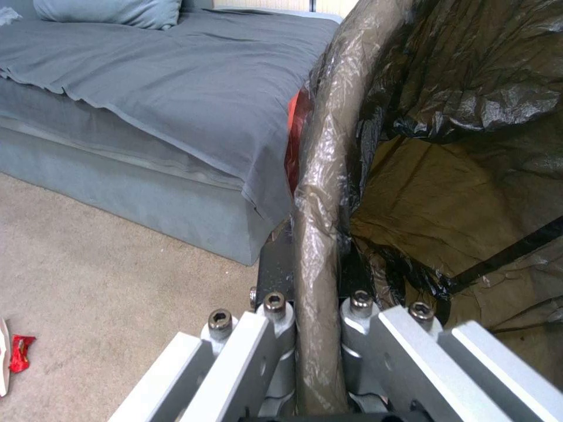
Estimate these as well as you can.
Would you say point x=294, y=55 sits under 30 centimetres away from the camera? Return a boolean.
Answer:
False
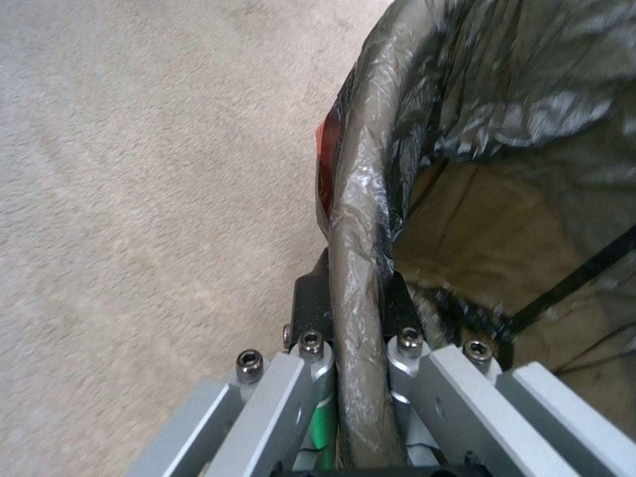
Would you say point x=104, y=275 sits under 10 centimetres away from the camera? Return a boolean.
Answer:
False
